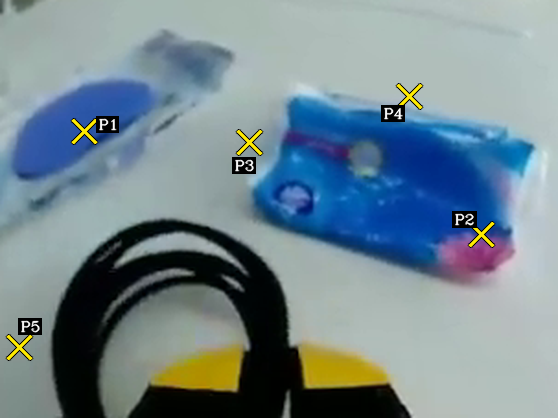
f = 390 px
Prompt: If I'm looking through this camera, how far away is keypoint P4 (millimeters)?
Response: 252 millimeters

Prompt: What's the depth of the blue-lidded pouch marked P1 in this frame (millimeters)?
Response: 228 millimeters

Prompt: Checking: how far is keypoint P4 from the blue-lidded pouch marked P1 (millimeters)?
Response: 221 millimeters

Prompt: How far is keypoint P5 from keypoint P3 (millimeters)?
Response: 170 millimeters

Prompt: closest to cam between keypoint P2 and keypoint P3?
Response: keypoint P2

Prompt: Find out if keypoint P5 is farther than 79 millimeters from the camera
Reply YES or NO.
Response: YES

